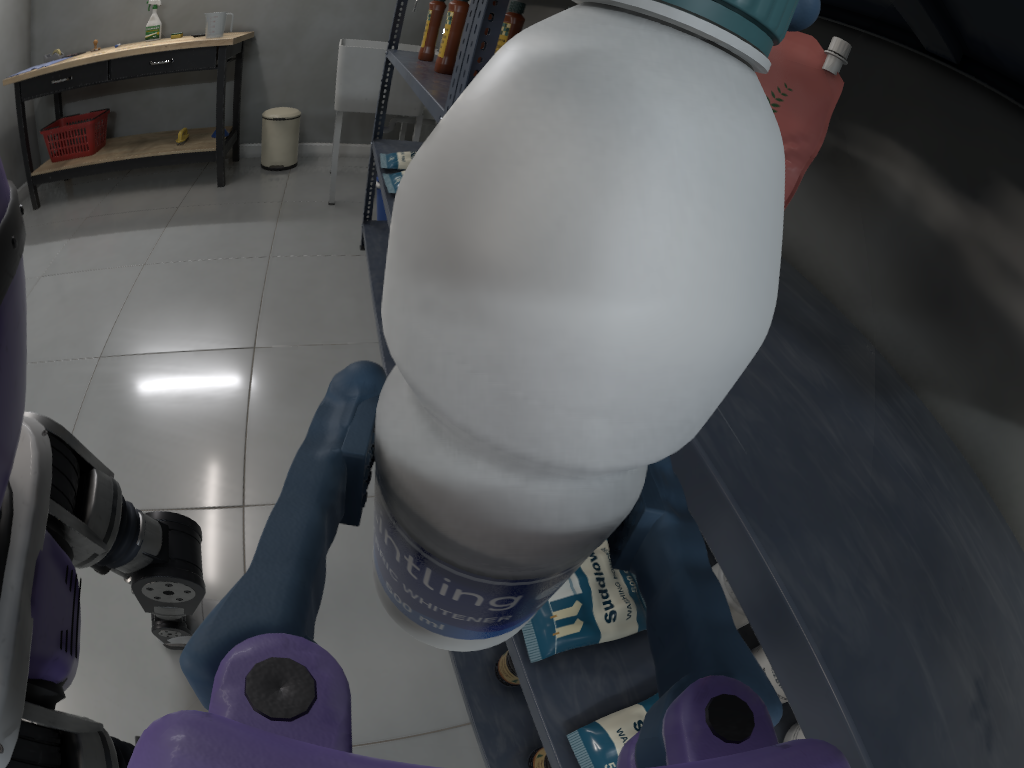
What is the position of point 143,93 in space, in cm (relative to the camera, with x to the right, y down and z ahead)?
(-236.9, -186.7, 187.7)

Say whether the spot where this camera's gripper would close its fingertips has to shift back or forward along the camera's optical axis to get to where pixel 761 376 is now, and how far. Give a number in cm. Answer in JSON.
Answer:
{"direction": "forward", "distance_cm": 16.3}

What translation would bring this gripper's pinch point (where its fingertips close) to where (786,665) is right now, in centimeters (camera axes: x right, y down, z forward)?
(13.4, 11.8, 2.9)

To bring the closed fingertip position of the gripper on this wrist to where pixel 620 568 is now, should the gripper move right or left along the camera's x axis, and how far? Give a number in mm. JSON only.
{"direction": "right", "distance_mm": 32}

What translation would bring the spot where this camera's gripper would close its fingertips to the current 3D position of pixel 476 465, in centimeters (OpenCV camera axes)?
(-0.2, -0.1, -5.4)

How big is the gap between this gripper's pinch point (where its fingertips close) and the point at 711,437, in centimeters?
15.2

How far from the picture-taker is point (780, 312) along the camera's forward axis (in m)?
0.398

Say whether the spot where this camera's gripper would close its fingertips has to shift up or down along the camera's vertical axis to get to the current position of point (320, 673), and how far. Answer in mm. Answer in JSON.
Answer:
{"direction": "down", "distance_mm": 21}

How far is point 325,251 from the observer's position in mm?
1884

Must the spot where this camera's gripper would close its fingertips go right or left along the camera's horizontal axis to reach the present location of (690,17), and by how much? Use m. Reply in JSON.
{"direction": "right", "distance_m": 0.025}

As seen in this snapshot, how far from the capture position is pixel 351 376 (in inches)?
4.54

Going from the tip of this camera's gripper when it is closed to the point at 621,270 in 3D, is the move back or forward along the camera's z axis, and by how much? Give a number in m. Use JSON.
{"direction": "back", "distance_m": 0.087}

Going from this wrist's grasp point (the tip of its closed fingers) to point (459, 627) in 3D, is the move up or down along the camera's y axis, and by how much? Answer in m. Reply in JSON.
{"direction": "down", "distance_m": 0.057}

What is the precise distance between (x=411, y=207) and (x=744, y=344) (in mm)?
48

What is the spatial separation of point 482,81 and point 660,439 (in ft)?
0.184

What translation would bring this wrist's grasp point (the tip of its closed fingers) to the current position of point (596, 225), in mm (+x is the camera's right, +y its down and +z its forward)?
(13, -32, -89)

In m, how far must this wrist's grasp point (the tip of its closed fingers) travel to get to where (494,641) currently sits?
0.073

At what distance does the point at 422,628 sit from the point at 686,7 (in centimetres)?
16.5

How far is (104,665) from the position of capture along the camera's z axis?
59.2 centimetres

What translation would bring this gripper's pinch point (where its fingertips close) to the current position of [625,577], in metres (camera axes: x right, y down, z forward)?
(0.151, 0.235, 0.417)
